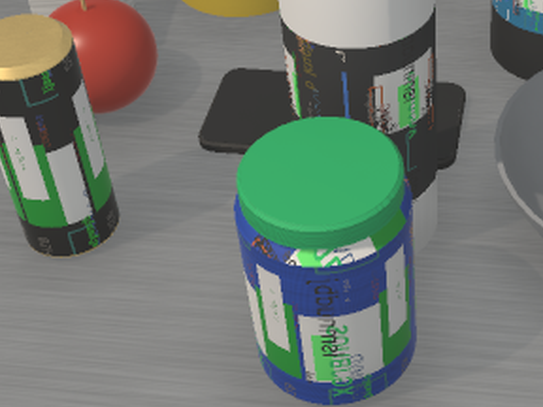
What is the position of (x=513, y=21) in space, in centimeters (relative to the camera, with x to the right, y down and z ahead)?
(15.3, -11.5, 69.7)

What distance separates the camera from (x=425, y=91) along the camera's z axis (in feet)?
1.811

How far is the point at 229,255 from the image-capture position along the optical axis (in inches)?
25.13

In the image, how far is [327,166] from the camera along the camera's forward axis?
1.635 ft

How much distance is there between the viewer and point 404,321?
537 millimetres

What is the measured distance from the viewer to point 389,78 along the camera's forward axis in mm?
530

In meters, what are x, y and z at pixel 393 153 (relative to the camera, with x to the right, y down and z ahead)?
(0.054, -0.022, 0.500)

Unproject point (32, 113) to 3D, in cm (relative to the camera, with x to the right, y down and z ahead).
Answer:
(-11.8, -4.5, 57.4)

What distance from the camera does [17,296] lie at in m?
0.634

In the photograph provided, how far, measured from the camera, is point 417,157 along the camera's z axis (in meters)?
0.575

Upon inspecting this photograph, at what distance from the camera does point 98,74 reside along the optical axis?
693mm

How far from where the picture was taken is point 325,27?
0.511 metres
